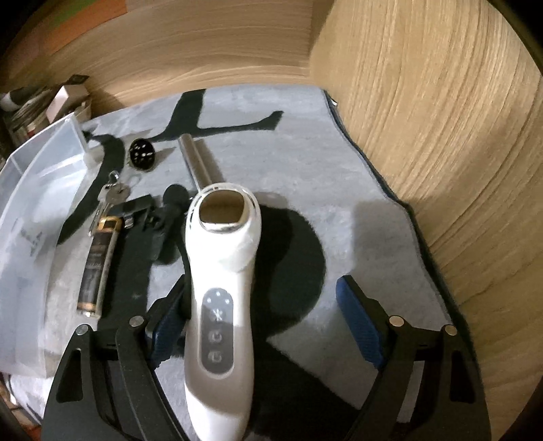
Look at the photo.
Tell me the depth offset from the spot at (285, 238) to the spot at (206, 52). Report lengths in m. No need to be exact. 0.12
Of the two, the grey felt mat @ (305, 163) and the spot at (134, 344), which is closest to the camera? spot at (134, 344)
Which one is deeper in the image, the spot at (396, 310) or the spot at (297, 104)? spot at (297, 104)
